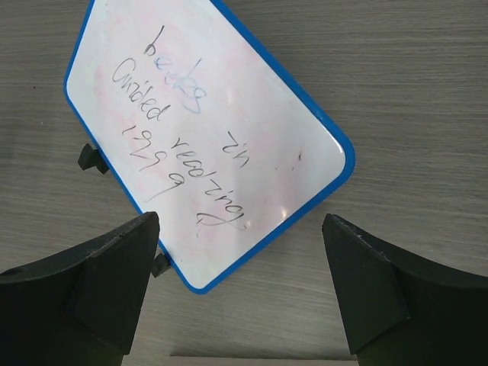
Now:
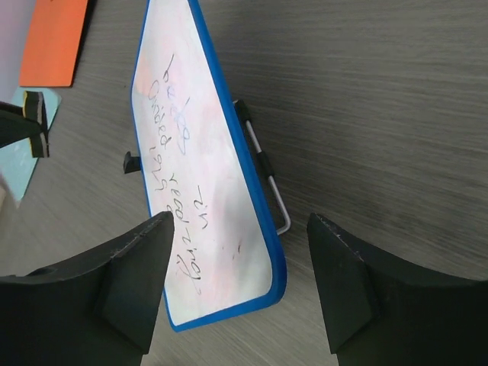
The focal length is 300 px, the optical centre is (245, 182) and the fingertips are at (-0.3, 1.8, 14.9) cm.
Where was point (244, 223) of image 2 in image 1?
[304, 133]
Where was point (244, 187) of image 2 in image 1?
[299, 106]
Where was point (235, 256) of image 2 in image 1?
[296, 166]
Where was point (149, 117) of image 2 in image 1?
[118, 100]
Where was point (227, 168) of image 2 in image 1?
[272, 100]
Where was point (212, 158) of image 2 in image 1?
[248, 99]
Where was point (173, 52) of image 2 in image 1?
[163, 23]
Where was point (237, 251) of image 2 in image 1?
[298, 160]
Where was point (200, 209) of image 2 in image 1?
[234, 151]
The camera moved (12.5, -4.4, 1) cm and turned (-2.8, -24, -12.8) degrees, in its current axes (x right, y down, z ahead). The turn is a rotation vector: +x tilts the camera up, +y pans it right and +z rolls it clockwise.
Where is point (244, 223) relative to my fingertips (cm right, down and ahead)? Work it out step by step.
Same point in image 1: (304, 133)
Lens distortion: small
Corrected for the turn = (304, 133) rotated by (2.8, 24, 12.8) degrees = (471, 140)
Parallax in x = 471 - 244 = 227 px
Pixels from centre = 471 - 245 = 226 px
Depth = (focal length × move right - pixels from centre × move ahead) / parallax = (300 × 12.5 - 226 × 1) / 227 = (3750 - 226) / 227 = 3524 / 227 = 15.5 cm
Right of the camera = (x - centre x) × depth / focal length = (244 - 245) × 15.5 / 300 = -0.1 cm
Down from the camera = (y - centre y) × depth / focal length = (223 - 182) × 15.5 / 300 = 2.1 cm
Offset = (right, down, depth) - fingertips = (-0.1, 2.1, 15.5) - (-0.3, 1.8, 14.9) = (0.2, 0.3, 0.6) cm
Between the fingers? yes
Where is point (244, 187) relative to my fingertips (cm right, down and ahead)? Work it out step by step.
Same point in image 1: (299, 106)
Lens distortion: small
Corrected for the turn = (299, 106) rotated by (2.8, 24, 12.8) degrees = (473, 106)
Parallax in x = 473 - 244 = 229 px
Pixels from centre = 473 - 245 = 228 px
Depth = (focal length × move right - pixels from centre × move ahead) / parallax = (300 × 12.5 - 228 × 1) / 229 = (3750 - 228) / 229 = 3522 / 229 = 15.4 cm
Right of the camera = (x - centre x) × depth / focal length = (244 - 245) × 15.4 / 300 = -0.1 cm
Down from the camera = (y - centre y) × depth / focal length = (187 - 182) × 15.4 / 300 = 0.3 cm
Offset = (right, down, depth) - fingertips = (-0.1, 0.3, 15.4) - (-0.3, 1.8, 14.9) = (0.2, -1.5, 0.5) cm
Between the fingers? maybe
